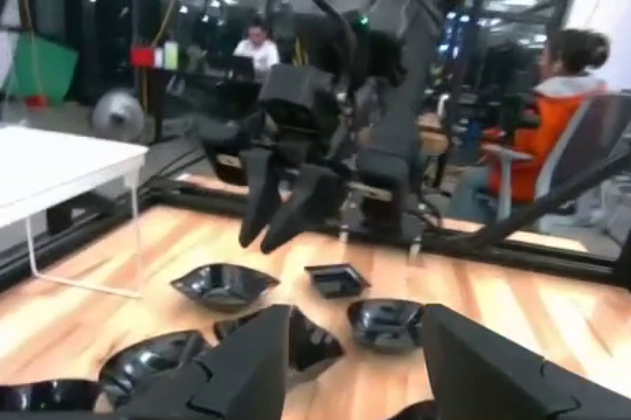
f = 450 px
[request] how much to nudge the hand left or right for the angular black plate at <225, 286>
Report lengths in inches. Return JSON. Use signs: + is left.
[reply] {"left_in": 4.3}
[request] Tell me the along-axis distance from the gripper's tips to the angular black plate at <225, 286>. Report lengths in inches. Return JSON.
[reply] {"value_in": 12.9}
